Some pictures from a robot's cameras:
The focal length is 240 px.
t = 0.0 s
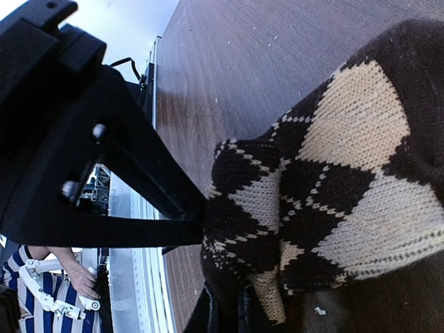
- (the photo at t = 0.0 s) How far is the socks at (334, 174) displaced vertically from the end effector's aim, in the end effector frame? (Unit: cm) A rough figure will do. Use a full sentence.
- In the end effector frame, the vertical misalignment between the approach axis and the socks at (334, 174) is 6 cm up.
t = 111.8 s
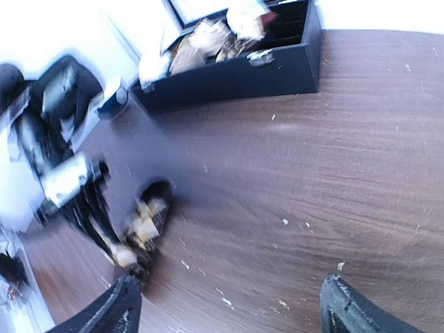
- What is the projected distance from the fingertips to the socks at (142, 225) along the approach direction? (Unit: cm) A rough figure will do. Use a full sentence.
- Looking down the gripper's axis, the fingertips are behind the socks at (142, 225) by 15 cm.
